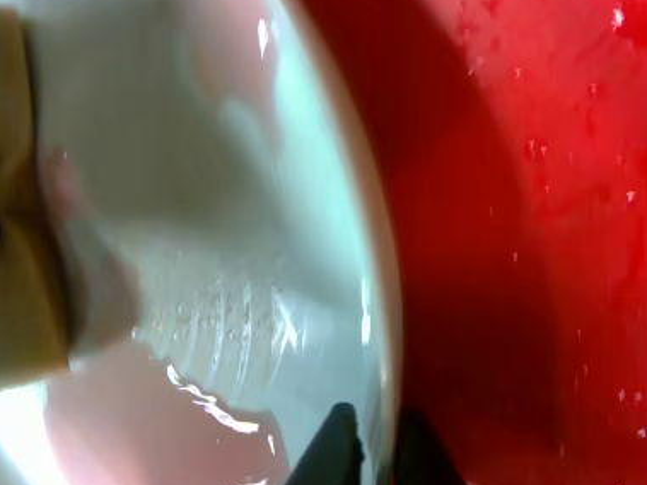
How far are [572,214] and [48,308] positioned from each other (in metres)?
0.114

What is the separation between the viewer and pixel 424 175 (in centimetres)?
8.6

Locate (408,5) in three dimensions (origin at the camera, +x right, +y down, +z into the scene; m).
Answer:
(0.013, -0.036, 0.082)

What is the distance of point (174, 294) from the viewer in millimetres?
119

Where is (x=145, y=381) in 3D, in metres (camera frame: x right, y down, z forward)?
(-0.040, 0.031, 0.130)

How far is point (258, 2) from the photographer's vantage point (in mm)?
92

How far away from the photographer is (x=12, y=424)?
0.167 metres

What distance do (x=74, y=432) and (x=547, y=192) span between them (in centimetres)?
13.4

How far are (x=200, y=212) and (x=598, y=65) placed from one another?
2.92 inches

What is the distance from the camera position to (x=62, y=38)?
12.2 centimetres

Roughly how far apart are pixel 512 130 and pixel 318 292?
1.67 inches

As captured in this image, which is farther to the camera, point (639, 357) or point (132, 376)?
point (132, 376)

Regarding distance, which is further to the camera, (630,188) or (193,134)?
(193,134)

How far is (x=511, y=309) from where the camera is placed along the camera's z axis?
83mm

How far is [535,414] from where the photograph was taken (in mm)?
84

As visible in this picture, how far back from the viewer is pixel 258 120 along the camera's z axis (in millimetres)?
97

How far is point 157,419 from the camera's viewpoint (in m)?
0.131

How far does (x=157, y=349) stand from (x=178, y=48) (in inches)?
2.50

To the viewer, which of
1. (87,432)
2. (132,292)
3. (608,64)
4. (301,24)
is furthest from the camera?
(87,432)

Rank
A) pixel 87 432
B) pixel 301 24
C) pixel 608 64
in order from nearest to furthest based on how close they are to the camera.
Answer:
pixel 608 64, pixel 301 24, pixel 87 432

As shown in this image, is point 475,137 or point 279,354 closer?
point 475,137

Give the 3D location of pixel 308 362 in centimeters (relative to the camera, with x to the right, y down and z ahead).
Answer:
(-0.2, 2.2, 10.2)
